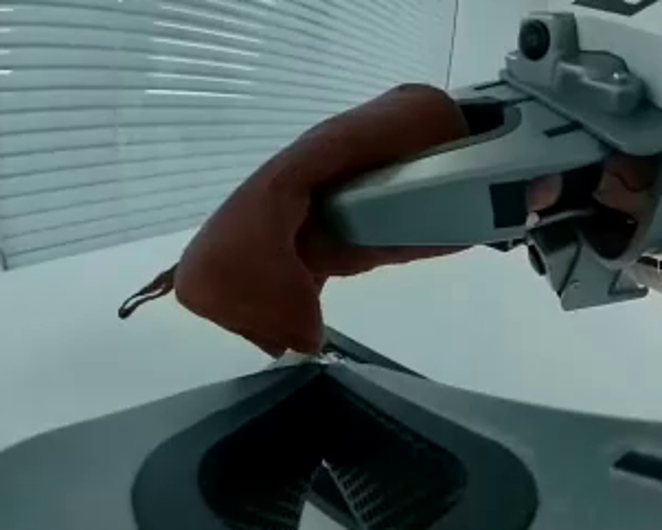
distance camera the cloth at (286, 242)
Use mm. No need to be exact.

118 millimeters

Give the depth of the point at (123, 364) relative to the camera. Use mm. No need to be exact.

216 millimeters

i need the depth for the point at (257, 252)
Use mm. No need to be exact.

116 millimeters

I need to know: is the point at (36, 84) nearer the camera than the point at (255, 248) is? (yes/no)

no

